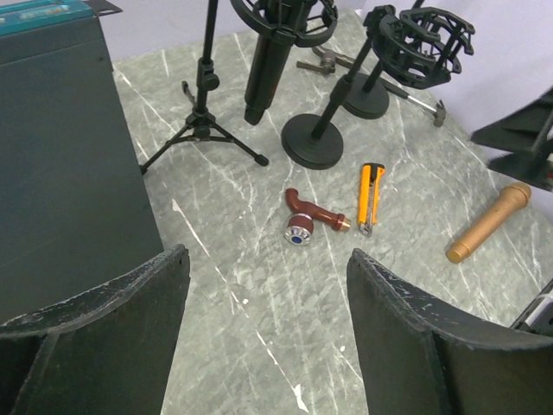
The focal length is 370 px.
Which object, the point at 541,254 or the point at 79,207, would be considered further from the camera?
the point at 541,254

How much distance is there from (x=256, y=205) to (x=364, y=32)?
535mm

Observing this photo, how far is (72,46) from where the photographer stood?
0.255 m

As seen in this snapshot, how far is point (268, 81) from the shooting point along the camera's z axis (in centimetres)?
38.2

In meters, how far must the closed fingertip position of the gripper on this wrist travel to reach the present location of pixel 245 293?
0.357

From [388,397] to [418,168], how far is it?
64.7 cm

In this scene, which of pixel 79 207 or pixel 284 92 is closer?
pixel 79 207

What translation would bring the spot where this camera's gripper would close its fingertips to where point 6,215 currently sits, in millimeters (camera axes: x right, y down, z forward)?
(-204, -12, 138)

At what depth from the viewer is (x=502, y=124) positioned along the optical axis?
429 millimetres

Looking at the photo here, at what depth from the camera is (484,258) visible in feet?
2.037

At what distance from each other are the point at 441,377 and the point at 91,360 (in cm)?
6.5

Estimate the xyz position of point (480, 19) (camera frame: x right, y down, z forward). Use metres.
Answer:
(0.388, -0.357, 0.695)

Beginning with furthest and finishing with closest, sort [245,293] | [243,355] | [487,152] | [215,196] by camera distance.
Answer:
[487,152] → [215,196] → [245,293] → [243,355]

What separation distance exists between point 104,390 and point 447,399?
0.068 m

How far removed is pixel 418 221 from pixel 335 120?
23.3 cm

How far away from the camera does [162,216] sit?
51.2cm

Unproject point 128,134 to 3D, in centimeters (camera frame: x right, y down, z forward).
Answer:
(-12.8, -6.3, 32.4)

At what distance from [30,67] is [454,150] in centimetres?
70.8

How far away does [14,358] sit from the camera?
0.173ft

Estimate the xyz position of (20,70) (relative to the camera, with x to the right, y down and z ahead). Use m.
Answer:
(-0.166, -0.089, 0.242)

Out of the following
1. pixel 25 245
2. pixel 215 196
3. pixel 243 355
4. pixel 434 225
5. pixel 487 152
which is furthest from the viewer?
pixel 487 152

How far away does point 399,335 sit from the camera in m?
0.082

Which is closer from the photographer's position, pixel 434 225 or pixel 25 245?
pixel 25 245

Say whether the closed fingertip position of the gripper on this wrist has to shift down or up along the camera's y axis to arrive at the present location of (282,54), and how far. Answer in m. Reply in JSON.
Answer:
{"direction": "up", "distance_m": 0.163}

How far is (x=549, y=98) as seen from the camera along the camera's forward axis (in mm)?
397

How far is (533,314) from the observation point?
588 mm

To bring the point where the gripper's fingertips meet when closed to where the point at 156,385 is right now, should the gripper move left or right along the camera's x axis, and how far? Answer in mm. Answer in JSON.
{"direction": "left", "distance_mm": 33}
